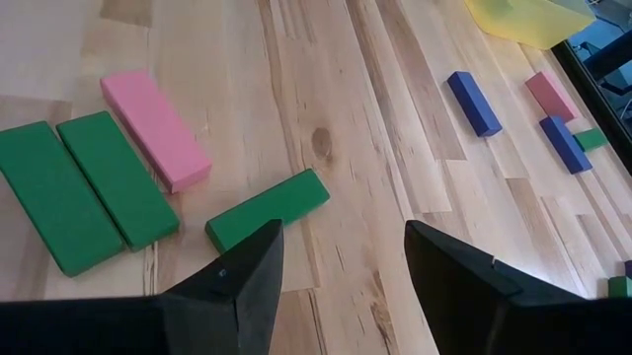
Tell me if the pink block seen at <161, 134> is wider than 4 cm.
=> nope
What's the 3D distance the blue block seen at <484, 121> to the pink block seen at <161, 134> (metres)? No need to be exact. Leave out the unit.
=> 0.29
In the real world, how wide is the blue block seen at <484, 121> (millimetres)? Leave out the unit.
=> 26
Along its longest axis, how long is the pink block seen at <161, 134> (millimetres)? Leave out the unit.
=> 77
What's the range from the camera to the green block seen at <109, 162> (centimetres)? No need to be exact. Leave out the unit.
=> 16
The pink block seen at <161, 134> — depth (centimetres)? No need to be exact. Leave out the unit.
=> 18
